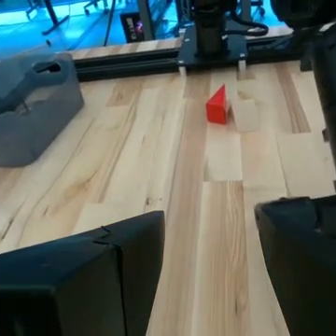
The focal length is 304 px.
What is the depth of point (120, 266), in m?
0.06
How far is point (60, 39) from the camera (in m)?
3.67
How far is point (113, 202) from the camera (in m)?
0.34
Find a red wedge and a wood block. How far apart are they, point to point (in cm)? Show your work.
Red wedge: pixel (216, 105), depth ≈ 40.9 cm
Wood block: pixel (247, 114), depth ≈ 42.4 cm
Difference across the image ≈ 4.6 cm
Depth difference = 42.4 - 40.9 = 1.5 cm
Distance = √(difference across the image² + depth difference²) = √(4.6² + 1.5²) = 4.8 cm
